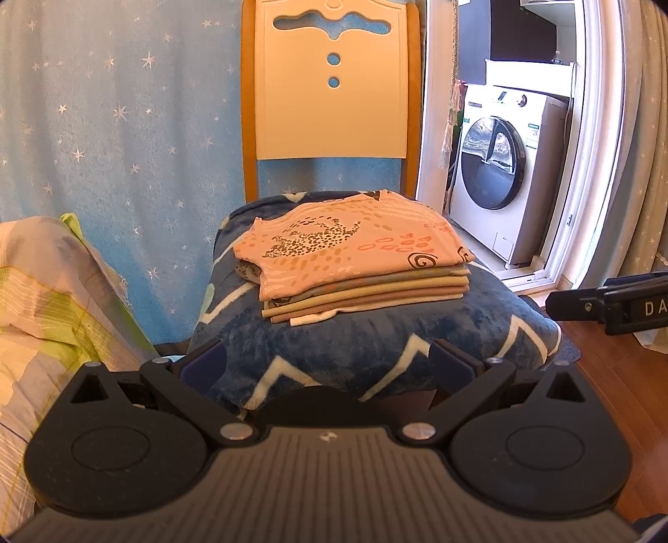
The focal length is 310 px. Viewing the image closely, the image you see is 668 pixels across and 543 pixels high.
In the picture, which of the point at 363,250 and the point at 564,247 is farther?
the point at 564,247

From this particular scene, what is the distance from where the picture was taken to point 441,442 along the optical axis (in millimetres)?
57

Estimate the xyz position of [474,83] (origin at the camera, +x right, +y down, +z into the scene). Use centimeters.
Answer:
(83.9, -106.0, 142.3)

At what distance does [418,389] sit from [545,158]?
4.131 ft

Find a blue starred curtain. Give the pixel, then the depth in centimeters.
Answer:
(116, 125), 46.9 centimeters

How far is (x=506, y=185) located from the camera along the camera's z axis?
49.08 inches

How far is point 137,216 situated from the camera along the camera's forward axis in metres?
0.580

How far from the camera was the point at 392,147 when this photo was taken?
0.627m

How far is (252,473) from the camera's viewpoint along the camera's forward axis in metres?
0.047

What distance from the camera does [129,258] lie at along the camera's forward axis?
607 mm

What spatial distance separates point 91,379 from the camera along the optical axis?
7.0 cm

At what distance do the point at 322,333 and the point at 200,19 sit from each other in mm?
629

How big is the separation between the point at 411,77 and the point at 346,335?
550mm

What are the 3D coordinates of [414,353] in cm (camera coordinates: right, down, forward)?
(9.6, 9.4, 33.0)

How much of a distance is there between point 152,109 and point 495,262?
59.81 inches

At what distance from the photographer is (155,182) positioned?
57.1cm

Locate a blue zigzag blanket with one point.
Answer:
(367, 347)

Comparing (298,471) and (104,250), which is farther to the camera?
(104,250)

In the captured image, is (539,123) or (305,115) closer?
(305,115)
